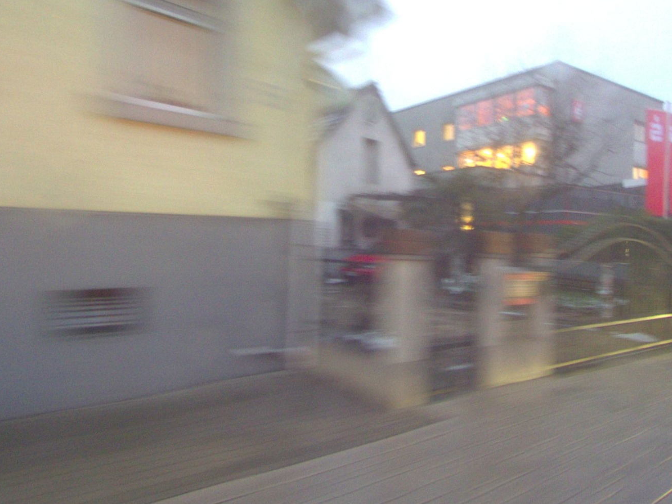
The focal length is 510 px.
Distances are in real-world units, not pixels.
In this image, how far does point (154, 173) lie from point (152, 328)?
4.34 ft

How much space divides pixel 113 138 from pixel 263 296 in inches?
77.2

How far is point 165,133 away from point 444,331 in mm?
5659

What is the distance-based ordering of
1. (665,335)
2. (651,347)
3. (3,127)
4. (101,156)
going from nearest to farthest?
(3,127), (101,156), (651,347), (665,335)

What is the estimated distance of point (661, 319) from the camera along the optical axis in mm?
8376

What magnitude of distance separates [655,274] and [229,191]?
7.48 meters

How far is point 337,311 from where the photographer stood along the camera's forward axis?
211 inches

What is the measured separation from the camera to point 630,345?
7.43 meters

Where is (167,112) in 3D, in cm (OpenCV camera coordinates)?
(-147, -118, 460)

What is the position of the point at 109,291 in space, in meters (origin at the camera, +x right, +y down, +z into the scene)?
(-1.91, 0.32, 4.45)

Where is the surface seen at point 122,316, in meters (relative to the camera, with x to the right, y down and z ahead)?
(-1.86, 0.54, 4.57)

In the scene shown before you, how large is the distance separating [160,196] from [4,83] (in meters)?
1.36

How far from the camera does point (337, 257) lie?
5.39m

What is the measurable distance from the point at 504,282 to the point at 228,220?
2860 mm

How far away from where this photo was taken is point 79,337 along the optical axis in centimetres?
428

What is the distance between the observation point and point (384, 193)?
16.5m

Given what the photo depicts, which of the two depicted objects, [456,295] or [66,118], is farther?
[456,295]

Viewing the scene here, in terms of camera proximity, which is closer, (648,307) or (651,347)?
(651,347)

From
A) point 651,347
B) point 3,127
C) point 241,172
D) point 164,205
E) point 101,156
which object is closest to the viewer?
point 3,127

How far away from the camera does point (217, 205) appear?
16.4ft

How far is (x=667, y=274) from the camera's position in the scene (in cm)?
842

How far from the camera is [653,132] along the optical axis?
60.4 ft

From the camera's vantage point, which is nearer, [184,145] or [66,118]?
[66,118]
